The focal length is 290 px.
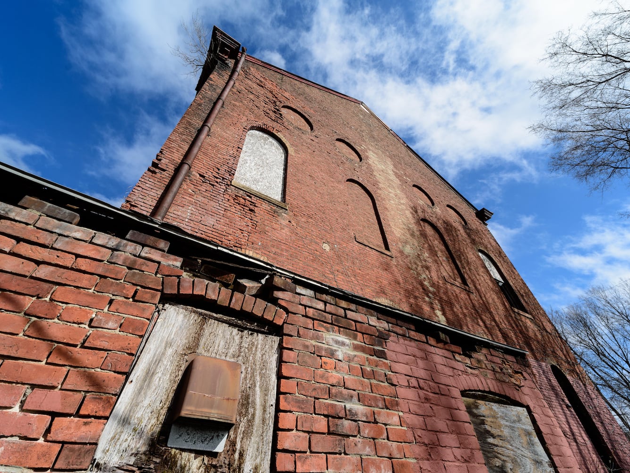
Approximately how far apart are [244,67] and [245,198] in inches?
167

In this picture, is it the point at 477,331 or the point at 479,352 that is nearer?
the point at 479,352

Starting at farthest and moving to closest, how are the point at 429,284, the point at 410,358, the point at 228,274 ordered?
the point at 429,284
the point at 410,358
the point at 228,274

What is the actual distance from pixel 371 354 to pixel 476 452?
4.48ft

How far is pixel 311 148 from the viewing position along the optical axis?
6.69 m

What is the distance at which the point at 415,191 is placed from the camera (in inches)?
361

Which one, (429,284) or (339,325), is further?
(429,284)

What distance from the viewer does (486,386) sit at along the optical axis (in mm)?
3416

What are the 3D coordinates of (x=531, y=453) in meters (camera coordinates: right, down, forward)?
(2.44, 2.44, 3.45)

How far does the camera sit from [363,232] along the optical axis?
5.88m

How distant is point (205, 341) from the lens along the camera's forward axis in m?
2.01

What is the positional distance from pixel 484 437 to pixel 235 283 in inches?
123

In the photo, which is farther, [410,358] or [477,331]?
[477,331]

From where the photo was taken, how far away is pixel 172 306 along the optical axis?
1.99m

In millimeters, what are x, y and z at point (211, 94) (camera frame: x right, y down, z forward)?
(-1938, -2667, 5418)

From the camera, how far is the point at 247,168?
198 inches

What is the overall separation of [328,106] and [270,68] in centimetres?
202

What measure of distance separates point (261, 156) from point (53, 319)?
14.5 ft

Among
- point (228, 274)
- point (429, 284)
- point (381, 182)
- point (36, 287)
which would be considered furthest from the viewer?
point (381, 182)

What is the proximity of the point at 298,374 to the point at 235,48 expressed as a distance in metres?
7.04

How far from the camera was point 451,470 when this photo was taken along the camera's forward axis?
8.08 ft

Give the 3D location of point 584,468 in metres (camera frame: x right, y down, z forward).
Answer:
(4.68, 4.03, 5.37)

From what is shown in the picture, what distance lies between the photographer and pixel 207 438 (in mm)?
1709
